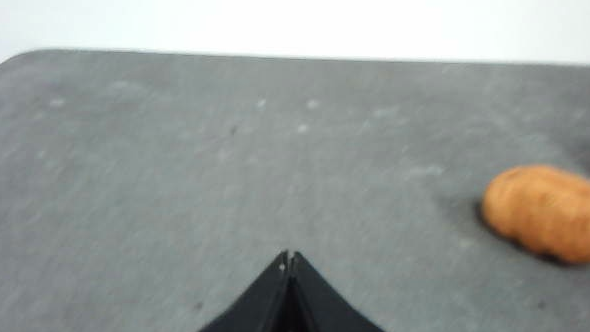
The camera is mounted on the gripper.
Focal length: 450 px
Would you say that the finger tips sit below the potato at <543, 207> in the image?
yes

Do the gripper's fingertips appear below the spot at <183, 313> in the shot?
no

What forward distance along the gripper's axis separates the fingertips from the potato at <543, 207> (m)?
0.170 meters

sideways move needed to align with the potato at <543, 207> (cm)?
right by 17.4 centimeters

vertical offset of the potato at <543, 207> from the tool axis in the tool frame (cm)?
down by 5.8 centimeters

